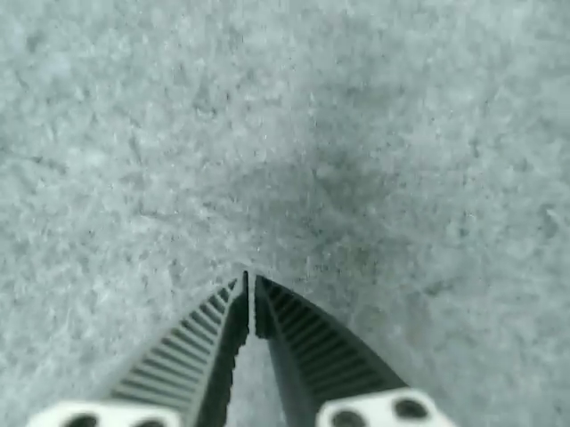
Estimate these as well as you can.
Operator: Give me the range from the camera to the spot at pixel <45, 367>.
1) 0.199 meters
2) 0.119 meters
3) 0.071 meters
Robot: 1) 0.199 meters
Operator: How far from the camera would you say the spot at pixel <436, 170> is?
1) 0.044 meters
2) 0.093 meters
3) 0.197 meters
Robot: 3) 0.197 meters
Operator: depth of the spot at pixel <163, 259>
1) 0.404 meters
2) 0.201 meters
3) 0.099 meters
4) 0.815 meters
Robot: 2) 0.201 meters
